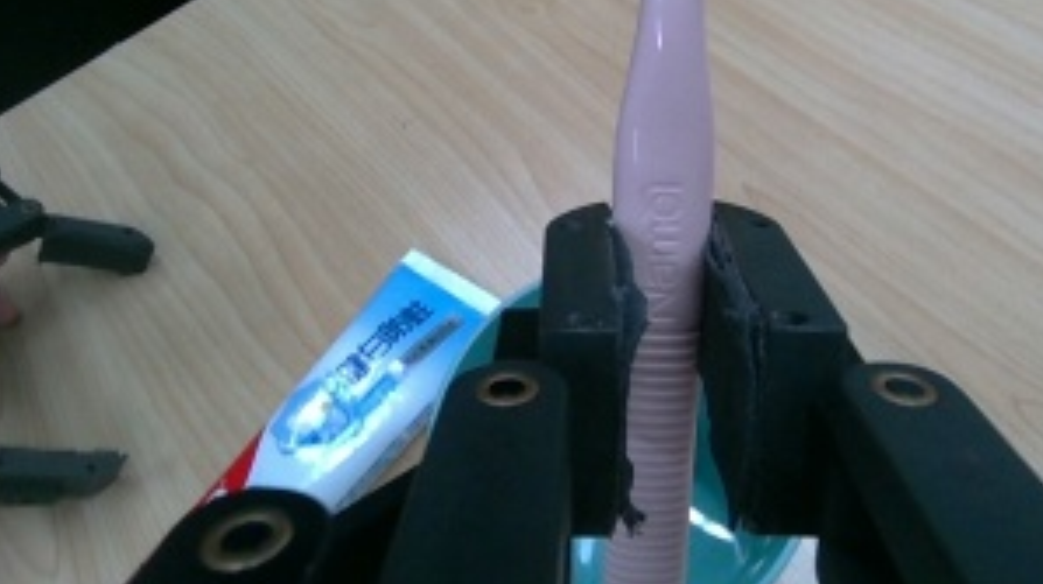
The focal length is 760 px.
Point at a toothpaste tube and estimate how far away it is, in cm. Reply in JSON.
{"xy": [351, 417], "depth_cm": 25.8}
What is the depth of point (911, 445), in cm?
6.3
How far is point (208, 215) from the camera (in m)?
0.35
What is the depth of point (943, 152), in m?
0.31
